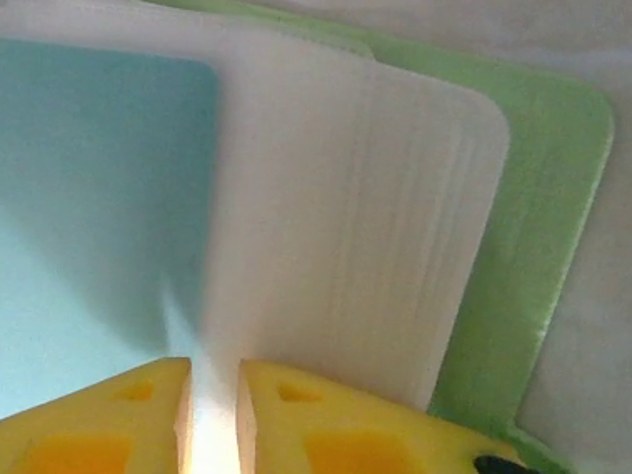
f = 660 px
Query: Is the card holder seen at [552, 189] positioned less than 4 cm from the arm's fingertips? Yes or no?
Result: no
